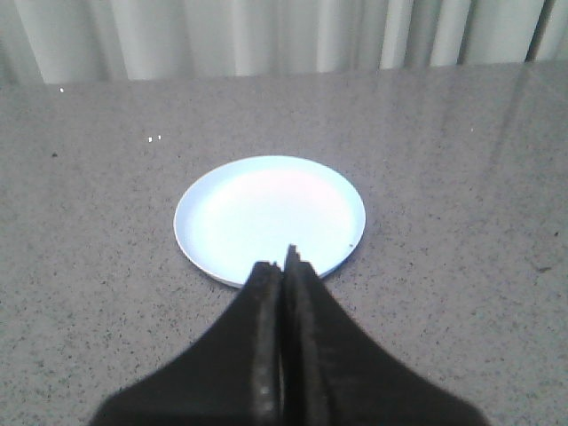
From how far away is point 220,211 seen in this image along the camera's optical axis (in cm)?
45.2

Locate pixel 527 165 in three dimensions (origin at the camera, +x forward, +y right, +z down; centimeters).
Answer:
(49.7, 27.5, -3.1)

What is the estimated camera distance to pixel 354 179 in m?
0.49

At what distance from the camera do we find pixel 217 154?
535 millimetres

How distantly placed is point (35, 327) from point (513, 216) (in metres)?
0.44

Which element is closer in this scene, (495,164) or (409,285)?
(409,285)

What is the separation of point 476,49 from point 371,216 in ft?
1.51

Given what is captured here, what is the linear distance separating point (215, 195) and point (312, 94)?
0.27 m

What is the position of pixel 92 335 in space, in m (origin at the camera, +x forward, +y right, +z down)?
(0.345, -0.151, 0.112)

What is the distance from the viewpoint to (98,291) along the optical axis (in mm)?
378

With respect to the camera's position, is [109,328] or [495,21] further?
[495,21]

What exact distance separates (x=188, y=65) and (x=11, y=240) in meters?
0.39

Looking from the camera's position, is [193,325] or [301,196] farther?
[301,196]

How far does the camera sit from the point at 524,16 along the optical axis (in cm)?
68.5

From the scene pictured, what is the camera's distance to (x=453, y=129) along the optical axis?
1.845 ft

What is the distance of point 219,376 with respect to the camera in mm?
66

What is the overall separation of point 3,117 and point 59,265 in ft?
1.10

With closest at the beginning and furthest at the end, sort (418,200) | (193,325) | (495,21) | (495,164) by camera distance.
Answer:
(193,325) < (418,200) < (495,164) < (495,21)

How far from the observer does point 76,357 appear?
33.1cm

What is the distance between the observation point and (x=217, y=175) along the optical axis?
47.3 cm

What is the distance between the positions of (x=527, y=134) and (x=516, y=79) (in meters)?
0.17

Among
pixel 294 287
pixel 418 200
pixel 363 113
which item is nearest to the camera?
pixel 294 287

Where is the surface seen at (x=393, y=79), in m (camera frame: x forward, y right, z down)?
(0.678, 0.169, -0.177)
